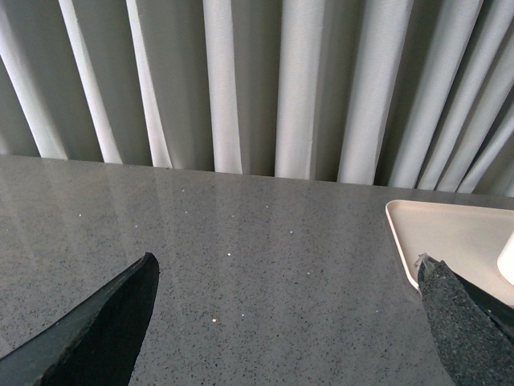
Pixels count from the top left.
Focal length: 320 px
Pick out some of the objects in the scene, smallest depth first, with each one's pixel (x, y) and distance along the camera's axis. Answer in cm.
white cup: [505, 261], 42.9 cm
beige tray: [471, 240], 50.7 cm
white curtain: [400, 93], 57.3 cm

